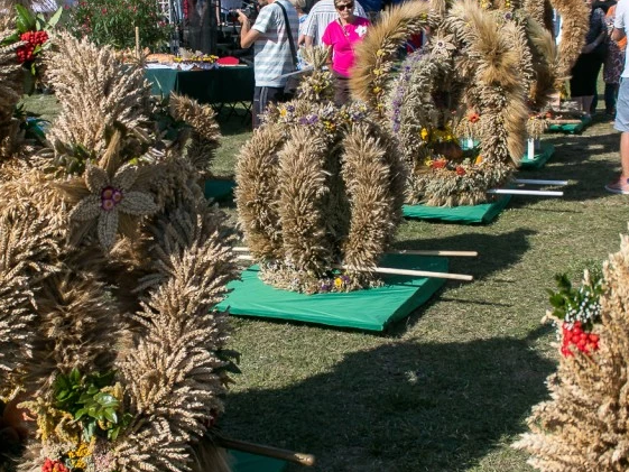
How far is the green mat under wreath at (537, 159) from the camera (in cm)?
914.8
